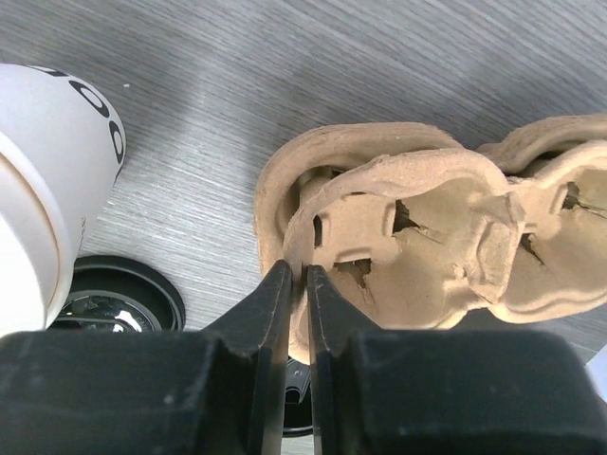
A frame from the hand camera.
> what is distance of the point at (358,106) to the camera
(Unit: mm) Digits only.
200
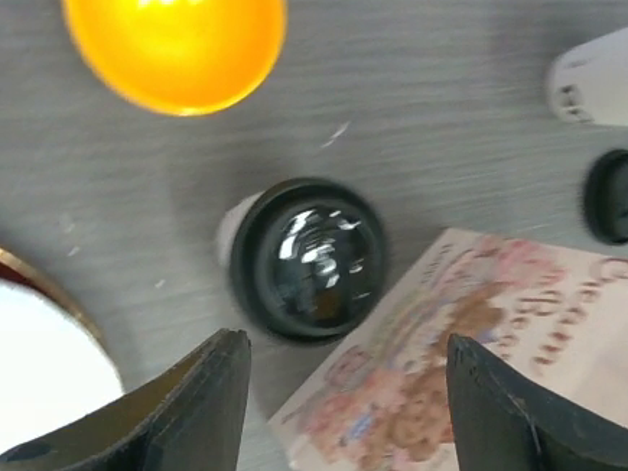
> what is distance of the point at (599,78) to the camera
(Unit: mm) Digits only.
413
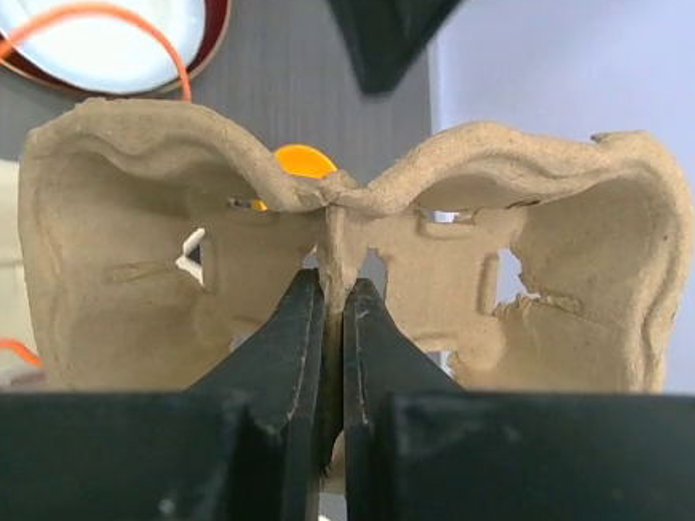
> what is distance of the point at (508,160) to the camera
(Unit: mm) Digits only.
137
